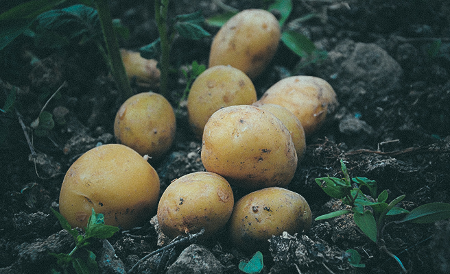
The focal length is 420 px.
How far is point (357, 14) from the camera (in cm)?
45.8
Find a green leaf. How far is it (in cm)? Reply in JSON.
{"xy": [67, 27], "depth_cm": 36.8}
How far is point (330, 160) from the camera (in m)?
0.326
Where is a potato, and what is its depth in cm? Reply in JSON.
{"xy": [110, 188], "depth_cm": 29.0}
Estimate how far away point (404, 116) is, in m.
0.358
